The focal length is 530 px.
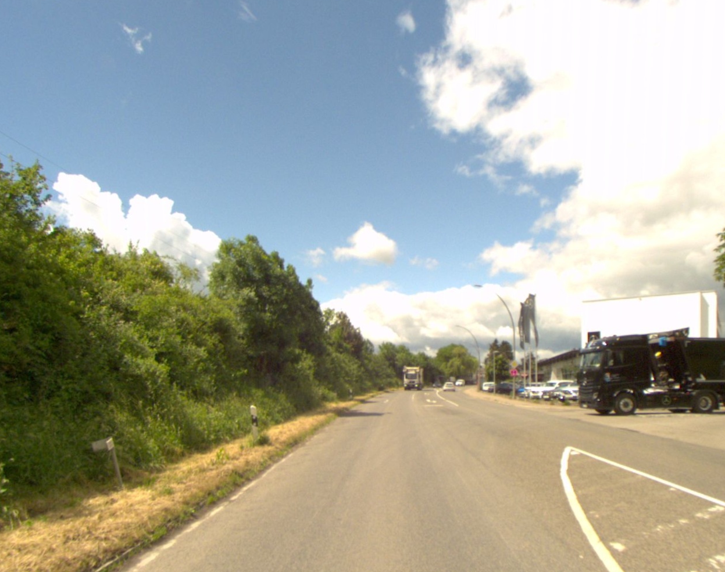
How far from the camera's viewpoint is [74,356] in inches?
453

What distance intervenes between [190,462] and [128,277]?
9.02m

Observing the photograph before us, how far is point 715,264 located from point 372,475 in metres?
12.5

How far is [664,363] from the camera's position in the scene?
80.4 ft

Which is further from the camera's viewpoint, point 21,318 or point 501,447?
point 501,447

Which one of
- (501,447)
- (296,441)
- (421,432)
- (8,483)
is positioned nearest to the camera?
(8,483)

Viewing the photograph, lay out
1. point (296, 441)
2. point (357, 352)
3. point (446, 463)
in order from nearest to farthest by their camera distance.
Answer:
point (446, 463) < point (296, 441) < point (357, 352)

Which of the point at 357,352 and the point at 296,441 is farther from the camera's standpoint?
the point at 357,352

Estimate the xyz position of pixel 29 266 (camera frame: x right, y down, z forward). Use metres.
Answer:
(-6.66, -0.28, 11.13)

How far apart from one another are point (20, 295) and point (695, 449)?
1511cm

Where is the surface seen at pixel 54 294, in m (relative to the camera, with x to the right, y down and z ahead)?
(-7.25, 0.30, 12.98)

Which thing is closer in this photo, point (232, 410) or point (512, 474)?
point (512, 474)

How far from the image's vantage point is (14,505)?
7.22 meters

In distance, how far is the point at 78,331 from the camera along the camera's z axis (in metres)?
13.1

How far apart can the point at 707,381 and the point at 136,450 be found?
24.5 meters

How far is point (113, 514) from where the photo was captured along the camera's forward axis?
6.36m

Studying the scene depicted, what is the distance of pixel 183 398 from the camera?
14.9 m

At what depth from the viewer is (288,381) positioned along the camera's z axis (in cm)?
2879

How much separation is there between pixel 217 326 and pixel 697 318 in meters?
53.1

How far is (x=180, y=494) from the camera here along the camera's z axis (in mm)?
7472

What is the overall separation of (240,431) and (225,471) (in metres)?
7.17

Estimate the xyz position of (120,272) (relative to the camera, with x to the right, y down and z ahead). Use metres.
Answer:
(-8.72, -0.34, 19.95)

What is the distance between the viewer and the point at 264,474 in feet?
30.9
